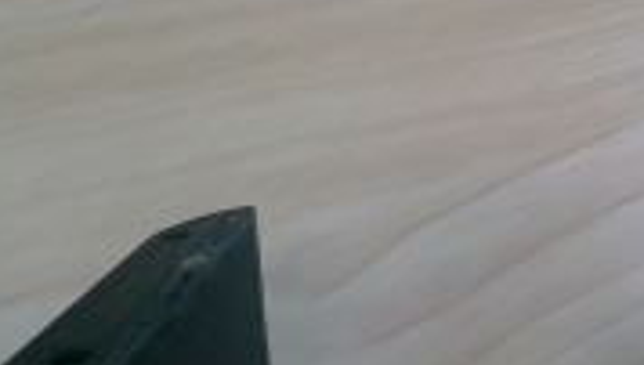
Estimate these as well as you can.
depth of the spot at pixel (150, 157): 5 inches
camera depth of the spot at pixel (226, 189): 5 inches
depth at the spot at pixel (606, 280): 5 inches
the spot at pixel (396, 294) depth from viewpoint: 5 inches
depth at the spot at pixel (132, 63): 6 inches
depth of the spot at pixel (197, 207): 5 inches
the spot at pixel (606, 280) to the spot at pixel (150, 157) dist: 3 inches
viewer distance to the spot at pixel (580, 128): 5 inches
